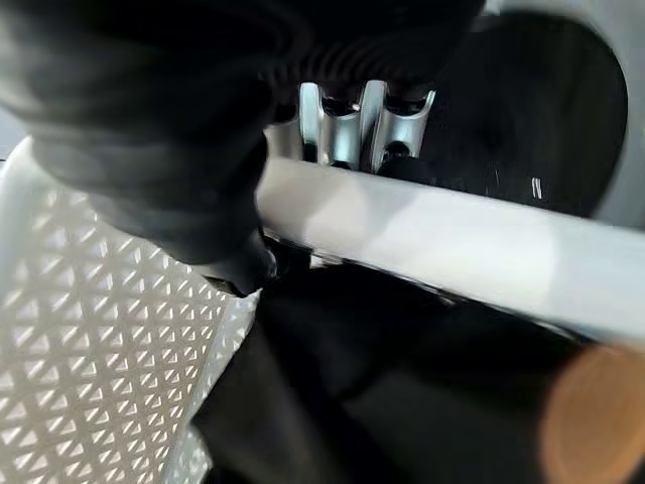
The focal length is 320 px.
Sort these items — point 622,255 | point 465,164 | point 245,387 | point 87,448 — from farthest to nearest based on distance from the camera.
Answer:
point 465,164 → point 87,448 → point 245,387 → point 622,255

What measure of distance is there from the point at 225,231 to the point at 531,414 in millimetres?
89

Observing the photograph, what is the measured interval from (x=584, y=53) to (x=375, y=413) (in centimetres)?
46.9

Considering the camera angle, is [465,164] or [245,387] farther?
[465,164]

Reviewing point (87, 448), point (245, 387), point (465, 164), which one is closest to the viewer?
point (245, 387)

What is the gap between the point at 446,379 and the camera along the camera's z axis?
0.302 ft

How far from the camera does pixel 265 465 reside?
0.346 ft

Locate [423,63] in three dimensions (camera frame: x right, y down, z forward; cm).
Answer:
(2.6, -4.3, 7.1)

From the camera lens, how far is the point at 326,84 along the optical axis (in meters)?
0.077

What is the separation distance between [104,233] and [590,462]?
0.557 ft

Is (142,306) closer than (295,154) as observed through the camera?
No

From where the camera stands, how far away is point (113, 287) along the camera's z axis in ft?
0.464

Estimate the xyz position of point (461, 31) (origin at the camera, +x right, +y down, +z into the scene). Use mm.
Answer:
(32, -46, 65)

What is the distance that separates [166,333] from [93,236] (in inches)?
2.77

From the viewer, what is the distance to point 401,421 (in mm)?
92

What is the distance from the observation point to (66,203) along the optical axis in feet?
0.366

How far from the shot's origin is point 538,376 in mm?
85

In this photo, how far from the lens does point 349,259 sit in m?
0.101

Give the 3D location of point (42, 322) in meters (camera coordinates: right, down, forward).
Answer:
(-0.099, 0.024, 0.120)

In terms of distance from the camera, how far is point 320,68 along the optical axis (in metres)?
0.065

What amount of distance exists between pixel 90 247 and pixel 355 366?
11.2 cm

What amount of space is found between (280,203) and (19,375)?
0.383 ft

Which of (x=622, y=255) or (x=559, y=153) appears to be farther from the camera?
(x=559, y=153)
